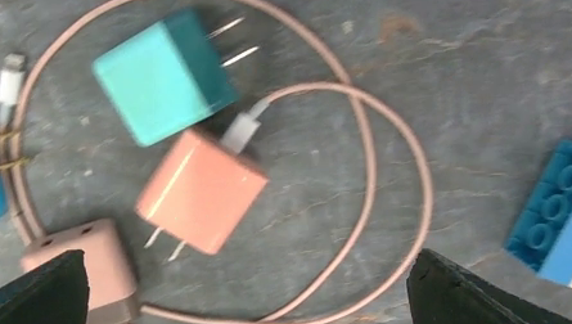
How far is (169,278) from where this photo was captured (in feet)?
0.88

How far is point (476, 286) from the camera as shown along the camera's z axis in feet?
0.38

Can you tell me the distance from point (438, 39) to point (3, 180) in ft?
0.68

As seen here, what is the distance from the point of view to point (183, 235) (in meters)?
0.23

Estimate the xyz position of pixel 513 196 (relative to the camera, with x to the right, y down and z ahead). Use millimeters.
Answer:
(116, 18, 290)

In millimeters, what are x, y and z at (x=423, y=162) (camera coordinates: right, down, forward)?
(65, 1, 267)

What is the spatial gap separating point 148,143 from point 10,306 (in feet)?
0.43

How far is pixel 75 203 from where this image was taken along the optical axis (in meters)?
0.25

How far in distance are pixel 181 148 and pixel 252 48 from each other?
0.06 metres

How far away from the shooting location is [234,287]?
27.5cm

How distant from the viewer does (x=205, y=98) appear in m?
0.22

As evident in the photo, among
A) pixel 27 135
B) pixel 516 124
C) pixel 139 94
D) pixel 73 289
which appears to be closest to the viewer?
pixel 73 289

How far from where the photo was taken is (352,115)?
263mm

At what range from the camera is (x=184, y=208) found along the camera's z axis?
232 millimetres

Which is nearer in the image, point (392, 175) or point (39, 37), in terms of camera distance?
point (39, 37)

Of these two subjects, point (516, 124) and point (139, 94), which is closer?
point (139, 94)

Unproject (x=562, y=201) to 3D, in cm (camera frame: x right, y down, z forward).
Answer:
(13.3, 1.9, 27.4)

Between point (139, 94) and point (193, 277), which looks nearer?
point (139, 94)

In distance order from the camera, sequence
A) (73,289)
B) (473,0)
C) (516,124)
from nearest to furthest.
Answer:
(73,289), (473,0), (516,124)

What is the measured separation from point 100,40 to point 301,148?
101 millimetres

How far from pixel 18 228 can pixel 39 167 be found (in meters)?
0.03

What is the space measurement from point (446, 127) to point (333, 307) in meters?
0.11

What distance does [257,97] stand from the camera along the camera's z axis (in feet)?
0.83
